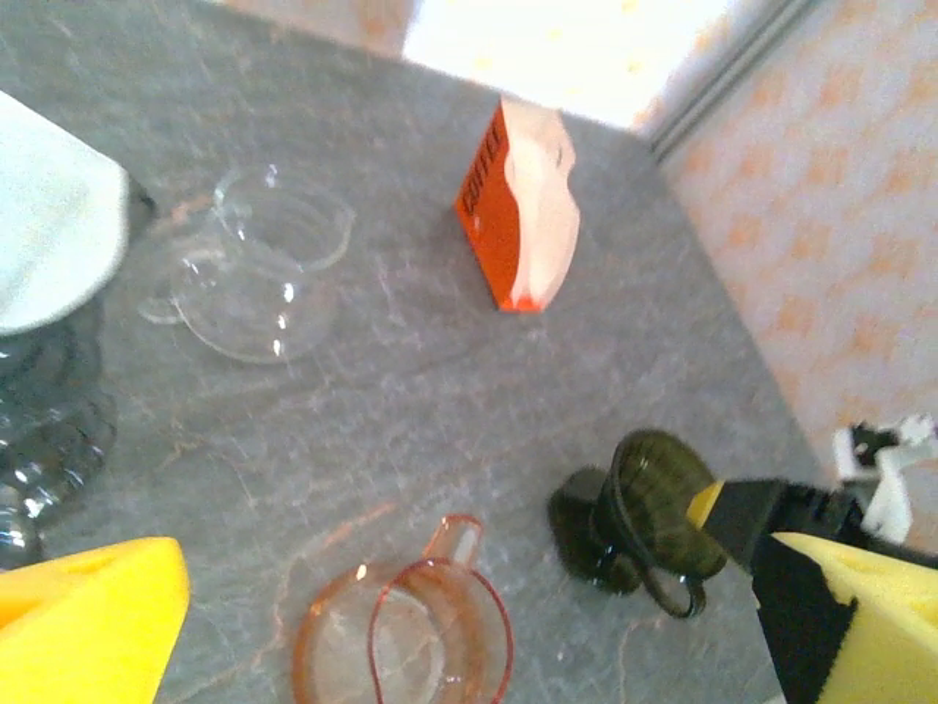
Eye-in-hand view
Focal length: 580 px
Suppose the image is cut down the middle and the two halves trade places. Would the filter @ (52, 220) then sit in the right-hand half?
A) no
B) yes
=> B) yes
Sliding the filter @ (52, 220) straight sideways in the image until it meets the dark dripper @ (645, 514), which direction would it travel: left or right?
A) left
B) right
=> B) right
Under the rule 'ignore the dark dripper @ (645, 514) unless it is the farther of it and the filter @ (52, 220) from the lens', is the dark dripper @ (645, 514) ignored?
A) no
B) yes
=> A) no
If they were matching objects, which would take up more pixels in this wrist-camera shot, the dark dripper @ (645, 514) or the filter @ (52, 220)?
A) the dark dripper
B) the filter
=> B) the filter
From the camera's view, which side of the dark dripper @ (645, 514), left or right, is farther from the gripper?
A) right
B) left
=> A) right
